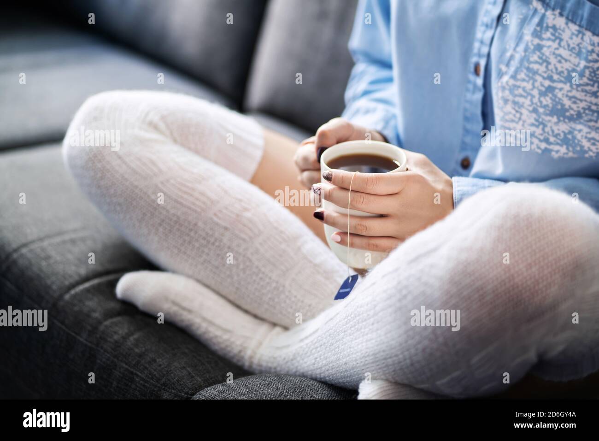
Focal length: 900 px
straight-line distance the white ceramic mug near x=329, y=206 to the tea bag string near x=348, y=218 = 0.9 in.
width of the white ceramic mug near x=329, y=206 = 3.4 in.
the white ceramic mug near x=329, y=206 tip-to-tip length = 5.0 in.
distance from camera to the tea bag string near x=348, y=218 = 34.6 in.
